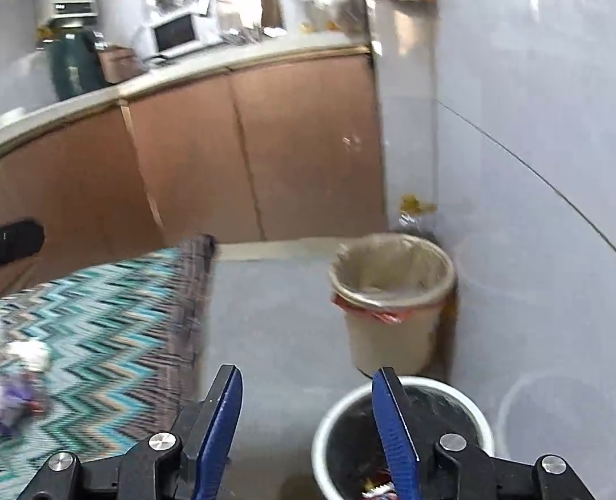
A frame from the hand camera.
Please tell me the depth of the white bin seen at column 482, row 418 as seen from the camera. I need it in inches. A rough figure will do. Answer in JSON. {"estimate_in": 16}
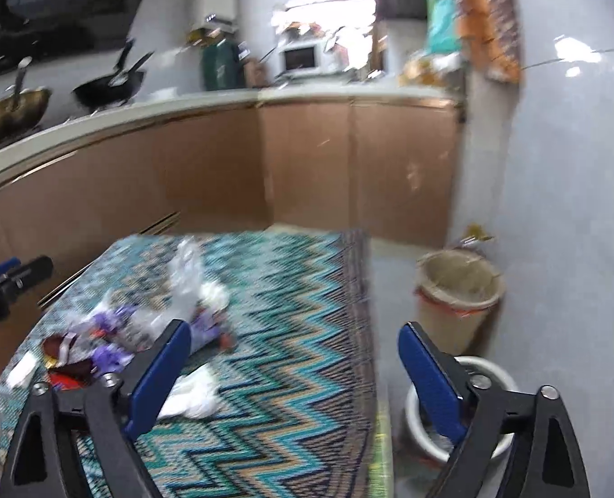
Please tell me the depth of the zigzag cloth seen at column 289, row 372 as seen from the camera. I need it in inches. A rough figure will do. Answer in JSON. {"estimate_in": 12}
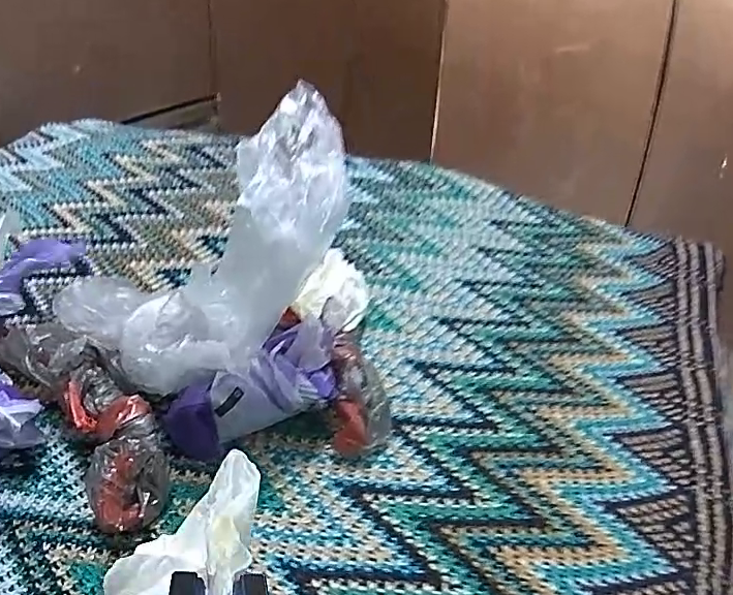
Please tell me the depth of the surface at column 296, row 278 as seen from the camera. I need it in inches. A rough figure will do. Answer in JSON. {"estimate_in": 9}
